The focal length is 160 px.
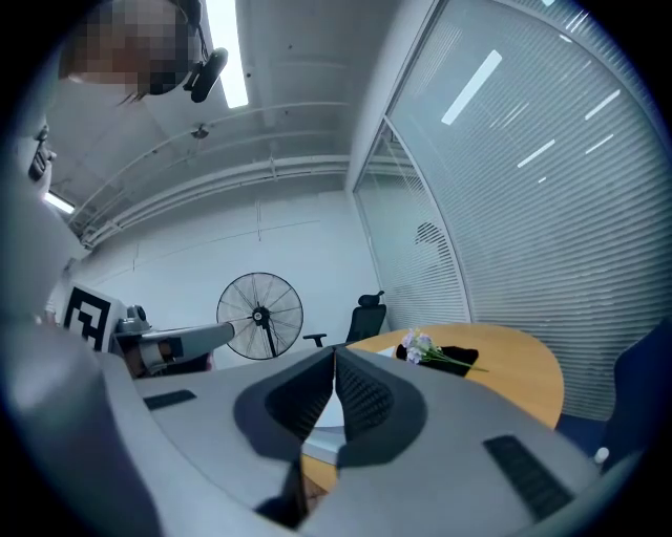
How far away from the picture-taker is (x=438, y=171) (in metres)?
0.772

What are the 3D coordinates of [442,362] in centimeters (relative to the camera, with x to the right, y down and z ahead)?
(36.3, 32.1, 44.0)

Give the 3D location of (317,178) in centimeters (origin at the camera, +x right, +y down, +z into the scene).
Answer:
(-33.6, -152.4, 240.8)

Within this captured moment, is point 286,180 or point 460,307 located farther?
point 286,180

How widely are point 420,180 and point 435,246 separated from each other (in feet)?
1.547

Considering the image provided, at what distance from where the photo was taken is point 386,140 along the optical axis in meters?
1.135

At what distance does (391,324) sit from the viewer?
1804 millimetres

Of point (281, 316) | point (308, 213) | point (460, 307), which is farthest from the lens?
point (308, 213)

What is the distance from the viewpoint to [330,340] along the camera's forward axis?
1.888 metres

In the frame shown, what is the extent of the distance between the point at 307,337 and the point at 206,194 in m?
2.296

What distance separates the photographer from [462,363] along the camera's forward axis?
0.394m

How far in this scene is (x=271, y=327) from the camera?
54.19 inches

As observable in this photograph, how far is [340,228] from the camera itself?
7.294ft

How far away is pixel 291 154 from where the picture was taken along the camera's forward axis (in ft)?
7.005

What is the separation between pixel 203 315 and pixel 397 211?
104.96 inches

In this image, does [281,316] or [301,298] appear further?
[301,298]

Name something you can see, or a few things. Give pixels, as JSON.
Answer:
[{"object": "folder", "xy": [326, 414]}]

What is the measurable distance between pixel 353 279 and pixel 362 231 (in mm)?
674
